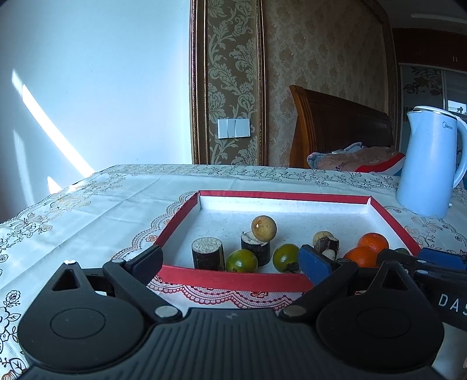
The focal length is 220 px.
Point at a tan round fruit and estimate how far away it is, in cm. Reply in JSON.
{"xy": [263, 226], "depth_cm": 23.3}
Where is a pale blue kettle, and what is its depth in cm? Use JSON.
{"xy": [416, 194], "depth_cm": 34.4}
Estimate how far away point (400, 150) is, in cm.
262.8
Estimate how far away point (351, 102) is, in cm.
150.1
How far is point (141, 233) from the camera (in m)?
0.311
